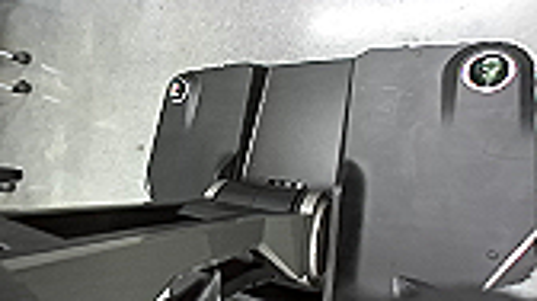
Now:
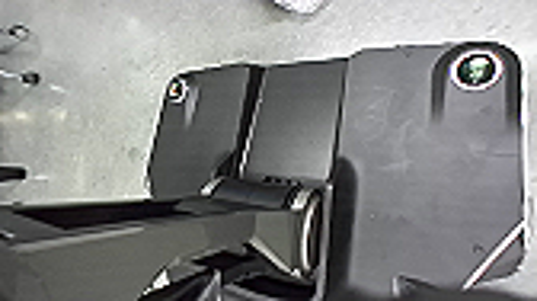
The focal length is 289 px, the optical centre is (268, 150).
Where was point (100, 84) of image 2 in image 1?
[98, 84]
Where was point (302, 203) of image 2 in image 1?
[309, 207]
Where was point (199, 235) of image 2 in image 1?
[207, 242]
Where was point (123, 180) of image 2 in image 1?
[121, 183]
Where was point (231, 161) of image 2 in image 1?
[234, 163]
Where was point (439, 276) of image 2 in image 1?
[452, 283]
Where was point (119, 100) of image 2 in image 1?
[118, 101]
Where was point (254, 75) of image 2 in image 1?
[257, 75]
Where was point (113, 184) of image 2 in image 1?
[111, 186]
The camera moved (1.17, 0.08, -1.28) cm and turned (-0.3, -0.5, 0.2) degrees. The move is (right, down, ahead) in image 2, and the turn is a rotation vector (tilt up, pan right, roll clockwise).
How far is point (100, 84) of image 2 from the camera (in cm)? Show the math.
Same point in image 1: (98, 84)
Lens distortion: small
Without the rotation = (98, 84) rotated by (0.3, 0.5, -0.2) degrees = (101, 83)
Disparity in x = 101 - 100 = 1 px, too small to triangulate
Depth by eye ≈ 122.6 cm
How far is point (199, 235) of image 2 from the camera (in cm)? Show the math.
Same point in image 1: (207, 242)
Lens distortion: small
Without the rotation = (207, 242) rotated by (0.3, 0.5, -0.2) degrees = (210, 240)
Disparity in x = 210 - 199 = 11 px
Pixels from centre = 210 - 268 = -58 px
Depth = (focal length × move right - pixels from centre × move ahead) / disparity = (289 × 1.17 - (-58) × (-1.28)) / 11 = (338.13 - 74.24) / 11 = 263.89 / 11 = 24.0 cm
